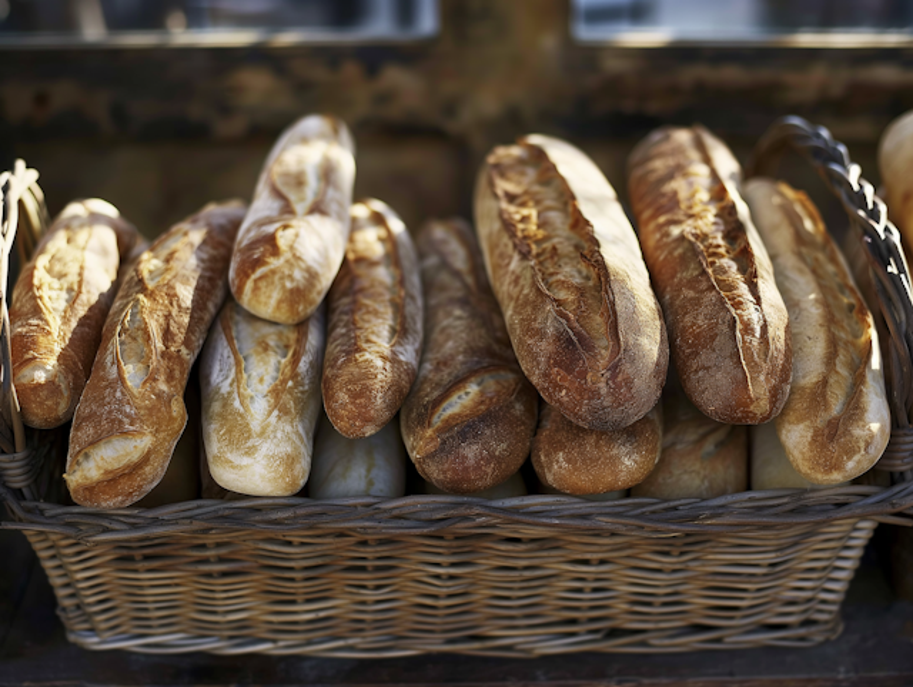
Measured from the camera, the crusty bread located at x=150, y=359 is 706 millimeters away.
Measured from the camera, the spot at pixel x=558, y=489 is 715 millimeters away.
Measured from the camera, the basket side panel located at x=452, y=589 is 747 millimeters away.
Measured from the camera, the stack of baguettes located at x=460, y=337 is 781 millimeters away.
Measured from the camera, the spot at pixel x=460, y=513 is 688 millimeters away.
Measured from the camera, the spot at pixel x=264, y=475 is 693 millimeters away.
